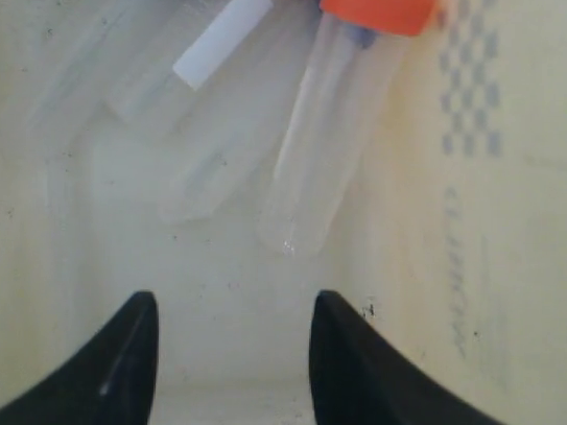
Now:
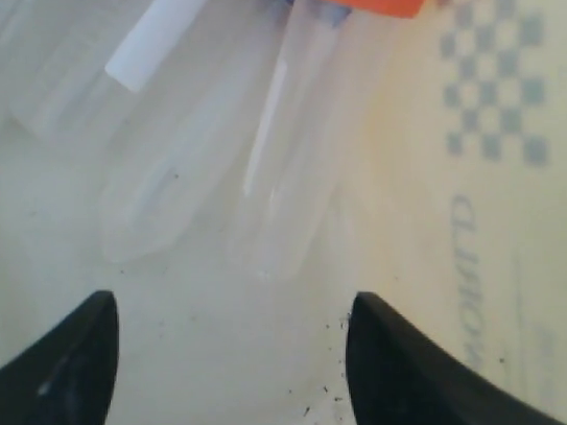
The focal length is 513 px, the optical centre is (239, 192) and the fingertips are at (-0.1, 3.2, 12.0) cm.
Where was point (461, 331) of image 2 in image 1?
[449, 311]
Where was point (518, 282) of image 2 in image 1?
[486, 261]
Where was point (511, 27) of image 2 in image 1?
[480, 44]
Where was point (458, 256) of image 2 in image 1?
[449, 241]
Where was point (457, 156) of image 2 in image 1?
[449, 153]
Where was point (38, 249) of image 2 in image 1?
[113, 211]
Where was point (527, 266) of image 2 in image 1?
[491, 245]
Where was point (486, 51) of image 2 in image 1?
[466, 64]
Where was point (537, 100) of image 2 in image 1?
[495, 103]
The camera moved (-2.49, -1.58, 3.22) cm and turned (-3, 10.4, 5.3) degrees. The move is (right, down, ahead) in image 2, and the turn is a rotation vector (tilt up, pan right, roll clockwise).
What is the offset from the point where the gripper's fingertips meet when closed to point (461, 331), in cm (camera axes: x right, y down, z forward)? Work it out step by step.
Same point in image 1: (449, 311)
Lens distortion: small
Without the rotation = (449, 311) rotated by (3, -10.4, -5.3) degrees = (353, 263)
Disparity in x = 353 - 461 = -108 px
Pixels from centre = 353 - 239 = 114 px
Depth = (focal length × move right - pixels from centre × move ahead) / disparity = (513 × (-2.49) - 114 × 3.22) / (-108) = (-1277.37 - 367.08) / (-108) = -1644.45 / (-108) = 15.2 cm
Right of the camera = (x - centre x) × depth / focal length = (461 - 239) × 15.2 / 513 = 6.6 cm
Down from the camera = (y - centre y) × depth / focal length = (331 - 192) × 15.2 / 513 = 4.1 cm
Offset = (right, down, depth) - fingertips = (6.6, 4.1, 15.2) - (-0.1, 3.2, 12.0) = (6.7, 0.9, 3.2) cm
Between the fingers? no
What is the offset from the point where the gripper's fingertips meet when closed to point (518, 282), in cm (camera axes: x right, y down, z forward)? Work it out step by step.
Same point in image 1: (486, 261)
Lens distortion: small
Without the rotation = (486, 261) rotated by (3, -10.4, -5.3) degrees = (382, 213)
Disparity in x = 382 - 518 = -136 px
Pixels from centre = 382 - 239 = 143 px
Depth = (focal length × move right - pixels from centre × move ahead) / disparity = (513 × (-2.49) - 143 × 3.22) / (-136) = (-1277.37 - 460.46) / (-136) = -1737.83 / (-136) = 12.8 cm
Right of the camera = (x - centre x) × depth / focal length = (518 - 239) × 12.8 / 513 = 7.0 cm
Down from the camera = (y - centre y) × depth / focal length = (282 - 192) × 12.8 / 513 = 2.2 cm
Offset = (right, down, depth) - fingertips = (7.0, 2.2, 12.8) - (-0.1, 3.2, 12.0) = (7.1, -1.0, 0.8) cm
Between the fingers? no
